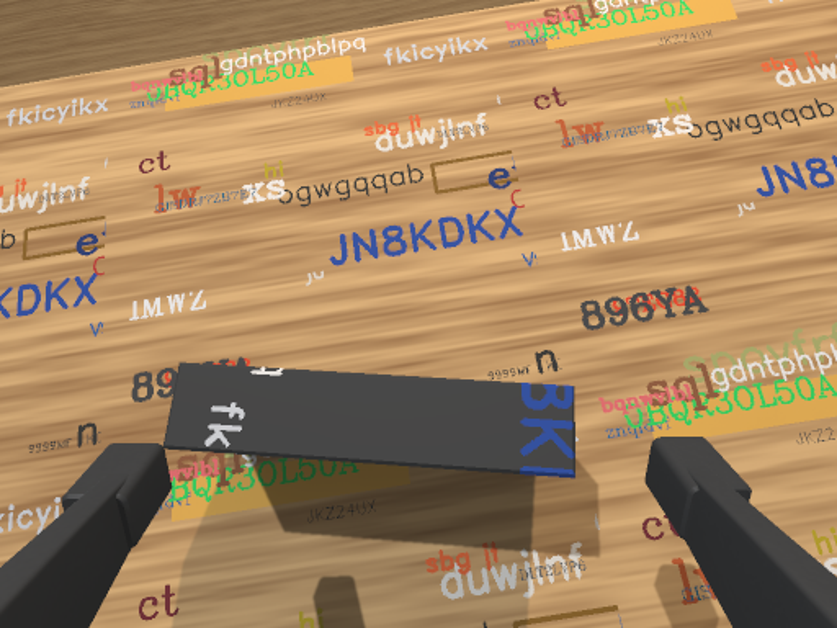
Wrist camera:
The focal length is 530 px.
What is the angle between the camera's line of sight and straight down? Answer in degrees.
17
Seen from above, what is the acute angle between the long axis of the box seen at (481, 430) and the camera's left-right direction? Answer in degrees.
4
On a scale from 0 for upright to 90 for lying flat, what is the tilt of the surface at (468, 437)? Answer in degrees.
90
